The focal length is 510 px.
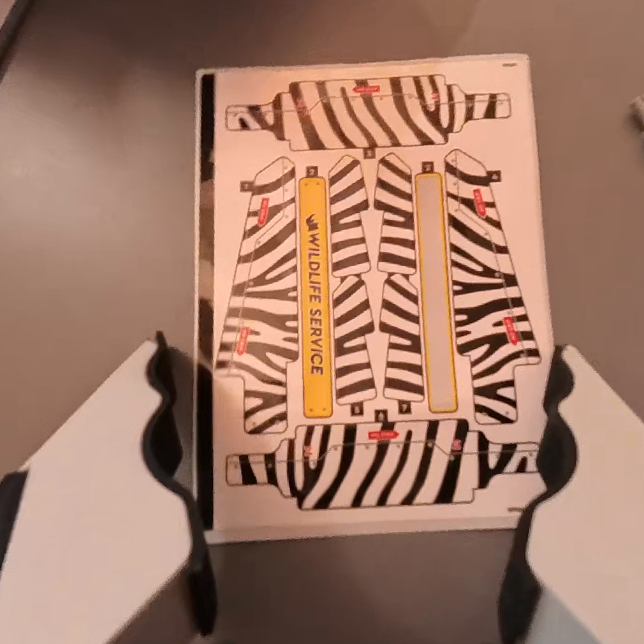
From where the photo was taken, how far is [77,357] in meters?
0.156

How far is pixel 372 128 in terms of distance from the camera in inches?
6.67

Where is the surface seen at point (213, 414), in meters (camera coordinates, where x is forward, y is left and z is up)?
(0.149, 0.030, -0.028)

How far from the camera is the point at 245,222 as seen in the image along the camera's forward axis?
0.538 ft

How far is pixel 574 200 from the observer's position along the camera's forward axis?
0.158m

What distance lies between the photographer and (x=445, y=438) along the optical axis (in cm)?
14.2

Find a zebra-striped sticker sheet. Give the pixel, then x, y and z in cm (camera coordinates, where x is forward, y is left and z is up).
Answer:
(373, 297), at (15.5, -1.7, 0.6)

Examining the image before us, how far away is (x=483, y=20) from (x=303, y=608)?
0.190 meters

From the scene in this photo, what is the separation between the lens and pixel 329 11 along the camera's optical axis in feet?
0.596

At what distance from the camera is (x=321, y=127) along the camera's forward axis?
17.1 cm

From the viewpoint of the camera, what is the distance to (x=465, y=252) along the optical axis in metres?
0.157

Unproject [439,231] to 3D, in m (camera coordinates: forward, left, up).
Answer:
(0.159, -0.037, 0.026)
